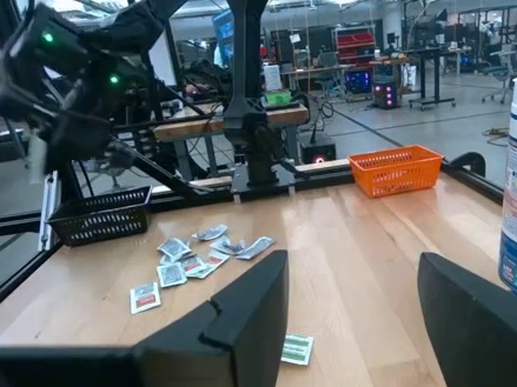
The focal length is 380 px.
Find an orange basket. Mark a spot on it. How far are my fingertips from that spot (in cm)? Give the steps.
Where the fingertips would meet: at (353, 277), depth ≈ 10.9 cm
Orange basket: at (393, 171), depth ≈ 67.9 cm
Ahead = object depth - fingertip depth = 67.9 - 10.9 = 57.0 cm
Right of the fingertips ≈ 12.8 cm
Down from the fingertips ≈ -9.1 cm
Distance = sqrt(ahead^2 + right^2 + down^2) = sqrt(57.0^2 + 12.8^2 + (-9.1)^2) = 59.1 cm
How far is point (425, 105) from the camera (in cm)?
476.7
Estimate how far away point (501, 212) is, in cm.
57.5
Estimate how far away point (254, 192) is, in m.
0.745
